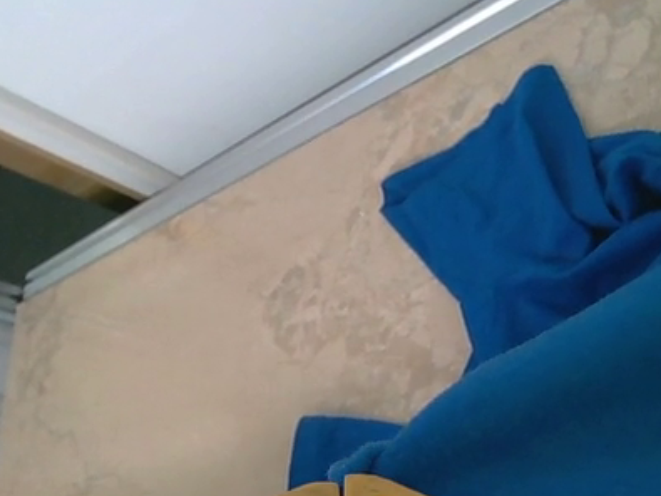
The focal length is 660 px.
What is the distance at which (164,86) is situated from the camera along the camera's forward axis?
668mm

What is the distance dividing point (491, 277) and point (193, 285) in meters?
0.32

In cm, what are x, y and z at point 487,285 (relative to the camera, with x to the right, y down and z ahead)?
(9.6, 2.3, 40.2)

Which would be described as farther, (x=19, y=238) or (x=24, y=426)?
(x=19, y=238)

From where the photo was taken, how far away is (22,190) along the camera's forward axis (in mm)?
2917

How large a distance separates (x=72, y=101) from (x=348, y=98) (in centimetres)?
30.1

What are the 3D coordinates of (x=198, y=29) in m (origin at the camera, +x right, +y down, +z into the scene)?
(-0.119, -0.196, 0.600)

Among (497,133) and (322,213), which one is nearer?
(497,133)

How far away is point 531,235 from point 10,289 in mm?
748

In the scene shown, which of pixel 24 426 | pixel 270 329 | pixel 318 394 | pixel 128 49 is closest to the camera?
pixel 318 394

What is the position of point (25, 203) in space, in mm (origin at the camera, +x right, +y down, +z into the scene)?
(-1306, -188, 2844)

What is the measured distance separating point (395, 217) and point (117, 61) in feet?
1.08

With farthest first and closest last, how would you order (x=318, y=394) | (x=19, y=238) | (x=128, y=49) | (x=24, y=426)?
(x=19, y=238), (x=24, y=426), (x=128, y=49), (x=318, y=394)

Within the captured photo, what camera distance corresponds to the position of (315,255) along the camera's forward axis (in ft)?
1.76

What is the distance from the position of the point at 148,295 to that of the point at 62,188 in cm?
22.8

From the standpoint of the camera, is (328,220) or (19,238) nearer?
(328,220)

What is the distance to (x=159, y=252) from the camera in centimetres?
68.7

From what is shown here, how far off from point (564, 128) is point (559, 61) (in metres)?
0.06

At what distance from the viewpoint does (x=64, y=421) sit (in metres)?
0.70

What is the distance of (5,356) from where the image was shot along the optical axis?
884 mm

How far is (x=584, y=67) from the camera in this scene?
43.1 cm

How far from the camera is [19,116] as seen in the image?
0.70 metres

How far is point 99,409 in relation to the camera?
26.26 inches
